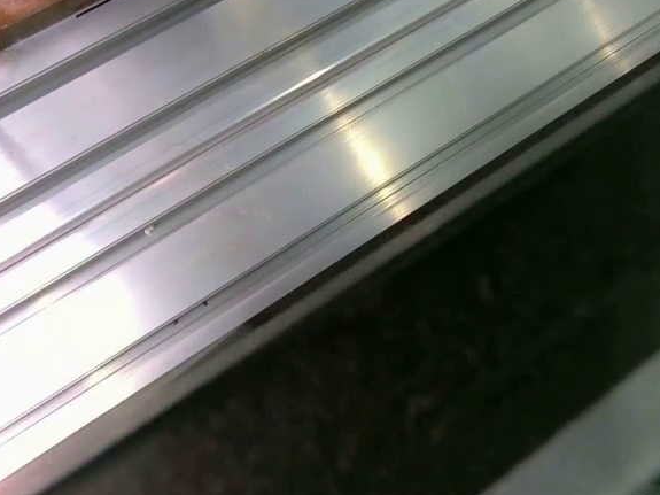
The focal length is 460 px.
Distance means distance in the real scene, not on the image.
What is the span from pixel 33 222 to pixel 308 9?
15.1cm

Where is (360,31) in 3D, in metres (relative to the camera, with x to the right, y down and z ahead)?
(0.014, -0.099, 0.208)

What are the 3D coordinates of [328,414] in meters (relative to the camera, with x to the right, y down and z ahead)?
(0.000, 0.060, 0.163)

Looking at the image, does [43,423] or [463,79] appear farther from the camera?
[463,79]

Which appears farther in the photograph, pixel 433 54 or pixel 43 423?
pixel 433 54

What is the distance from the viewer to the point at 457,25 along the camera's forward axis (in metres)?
0.214

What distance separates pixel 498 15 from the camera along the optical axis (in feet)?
0.709

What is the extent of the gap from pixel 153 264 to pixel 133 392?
5.1 centimetres

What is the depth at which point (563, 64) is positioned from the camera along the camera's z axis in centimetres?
21.7

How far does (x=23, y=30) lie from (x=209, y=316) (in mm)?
144

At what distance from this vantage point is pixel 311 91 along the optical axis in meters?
0.203

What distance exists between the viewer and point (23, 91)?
0.187 metres

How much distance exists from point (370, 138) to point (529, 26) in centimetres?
9.7

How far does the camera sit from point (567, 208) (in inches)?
7.35

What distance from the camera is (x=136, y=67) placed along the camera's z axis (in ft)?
0.637

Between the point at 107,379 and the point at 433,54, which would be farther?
the point at 433,54

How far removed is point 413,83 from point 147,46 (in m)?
0.120

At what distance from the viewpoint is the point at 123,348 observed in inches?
7.14

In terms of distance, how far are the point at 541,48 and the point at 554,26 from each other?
14 mm

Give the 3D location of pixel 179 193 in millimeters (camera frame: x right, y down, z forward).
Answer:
(-64, -23, 191)

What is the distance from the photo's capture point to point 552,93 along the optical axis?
8.43 inches
